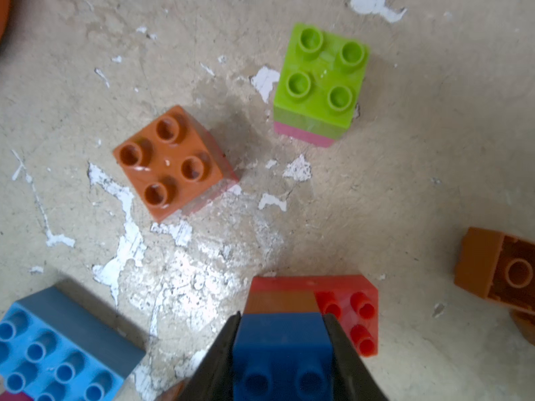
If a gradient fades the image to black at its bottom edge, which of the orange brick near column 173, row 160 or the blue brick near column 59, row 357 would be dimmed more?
the blue brick
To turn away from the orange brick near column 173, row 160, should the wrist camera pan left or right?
right
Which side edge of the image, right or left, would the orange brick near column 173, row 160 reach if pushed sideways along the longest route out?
right
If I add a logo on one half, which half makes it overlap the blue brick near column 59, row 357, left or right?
left
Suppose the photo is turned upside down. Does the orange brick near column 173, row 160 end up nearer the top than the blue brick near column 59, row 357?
no
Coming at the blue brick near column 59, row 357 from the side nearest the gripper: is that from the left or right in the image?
right
